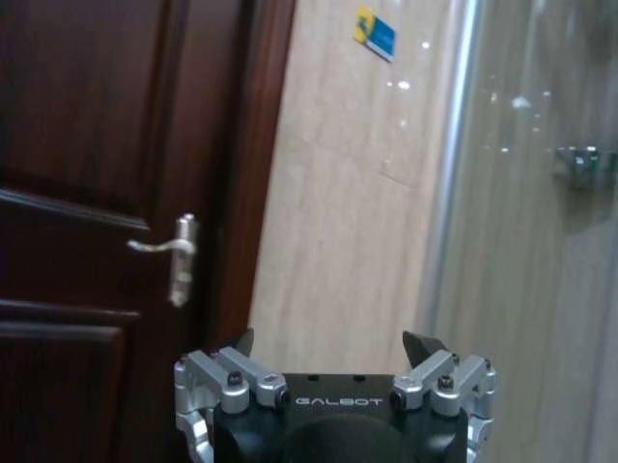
Where along the depth axis is the point at (98, 98), counting from the camera, in cm? Tell me briefly.
Answer:
It's 57.3 centimeters away.
I'm wondering how far the point at (127, 201) is from the point at (309, 109). Give it in cm. Tell me briefly.
Answer:
Close to 38.6 centimeters.
Estimate how far the point at (182, 92) lies from the point at (157, 44) in the physical scene. Give it in cm. Tell me briefly.
Answer:
Roughly 7.7 centimeters.
What is the distance between the camera and the point at (182, 92), in cm? Tell me briefly.
Answer:
63.3 centimeters from the camera.
How far away does the point at (309, 109) sit from the point where this was shot, in cm? Tell me briefly.
Answer:
I'd say 67.1 centimeters.
